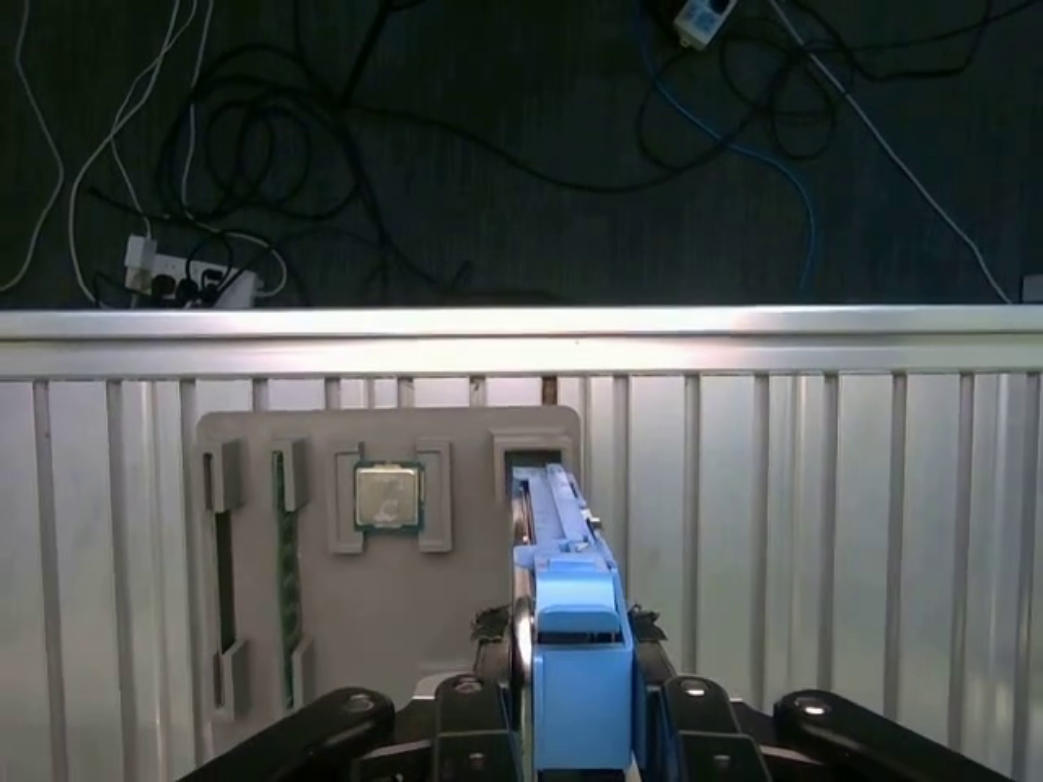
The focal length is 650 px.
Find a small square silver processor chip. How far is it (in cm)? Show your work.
Position in the image: (388, 504)
Edges: (388, 463), (388, 530)
Size in pixels = 530 - 463 = 67 px
Real size: about 3.5 cm
Depth = focal length * real size / size in pixels = 650 * 3.5 / 67 = 34.0 cm
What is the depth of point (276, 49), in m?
1.12
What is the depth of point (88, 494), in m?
0.35
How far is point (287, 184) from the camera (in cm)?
113.5
